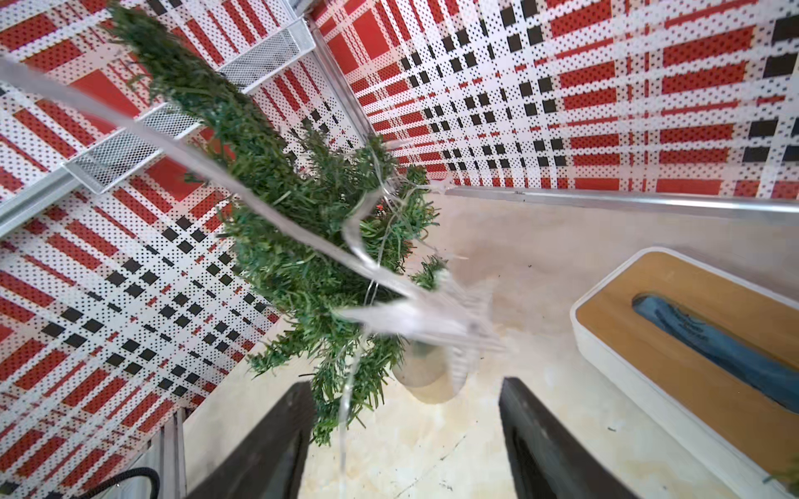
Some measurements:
left or right of the jaws: the tree at (303, 283)
1: left 2: right
1

Robot, how far forward along the gripper's axis is the tree at (303, 283) from your fingertips?
1: 5.1cm 2: 2.6cm 3: 20.4cm 4: 10.2cm
4

